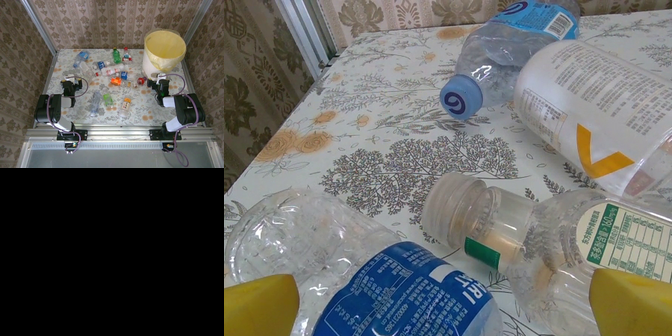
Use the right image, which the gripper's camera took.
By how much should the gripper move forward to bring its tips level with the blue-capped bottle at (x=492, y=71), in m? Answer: About 0.172 m
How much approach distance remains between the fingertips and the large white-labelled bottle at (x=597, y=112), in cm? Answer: About 9.0 cm
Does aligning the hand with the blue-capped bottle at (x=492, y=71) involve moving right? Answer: Yes
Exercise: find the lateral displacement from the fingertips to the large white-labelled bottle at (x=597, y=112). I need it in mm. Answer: Right: 87 mm
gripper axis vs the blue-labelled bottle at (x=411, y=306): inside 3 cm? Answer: Yes
